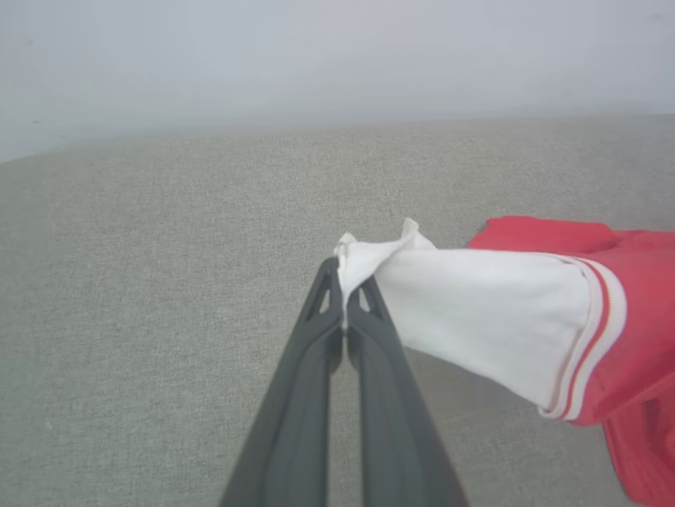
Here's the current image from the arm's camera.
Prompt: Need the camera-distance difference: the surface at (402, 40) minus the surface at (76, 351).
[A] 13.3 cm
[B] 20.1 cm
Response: [B] 20.1 cm

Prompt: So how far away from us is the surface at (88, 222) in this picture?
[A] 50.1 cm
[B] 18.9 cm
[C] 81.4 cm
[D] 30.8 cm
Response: [D] 30.8 cm

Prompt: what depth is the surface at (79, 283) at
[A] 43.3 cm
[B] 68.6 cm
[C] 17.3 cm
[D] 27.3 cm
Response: [D] 27.3 cm

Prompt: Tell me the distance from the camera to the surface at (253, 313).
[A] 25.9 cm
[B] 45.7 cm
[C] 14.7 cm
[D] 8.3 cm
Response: [A] 25.9 cm

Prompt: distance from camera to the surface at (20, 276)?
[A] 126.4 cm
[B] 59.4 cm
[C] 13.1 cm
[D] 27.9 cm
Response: [D] 27.9 cm

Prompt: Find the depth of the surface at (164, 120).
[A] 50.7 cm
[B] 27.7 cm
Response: [A] 50.7 cm

